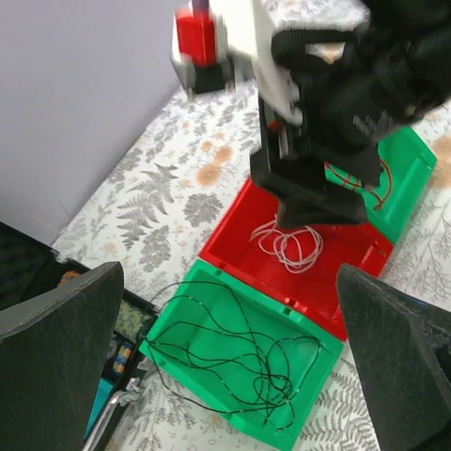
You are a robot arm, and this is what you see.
Prompt: Which way to the red tray at x=360, y=246 from the tool tip, left or right? Answer in a sentence.
Response: To bring the tool in line with the red tray at x=360, y=246, nudge it right.

Prompt: Is the green tray at x=302, y=375 right of the gripper or left of it? Answer in a sentence.
Response: With the gripper as reference, the green tray at x=302, y=375 sits to the right.

Prompt: What distance along the pointing axis separates the jaws from the red tray at x=360, y=246? Report lengths in centimetres. Answer in a sentence.
Response: The remaining forward travel before the fingers are even with the red tray at x=360, y=246 is 17.7cm.

Prompt: Quick check: fingertips to the green tray at x=302, y=375, along the approach axis, how far? Report lengths in centimetres. Answer in a sentence.
Response: Ignoring sideways offset, the green tray at x=302, y=375 is ahead of the fingertips along the tool axis by 4.1cm.

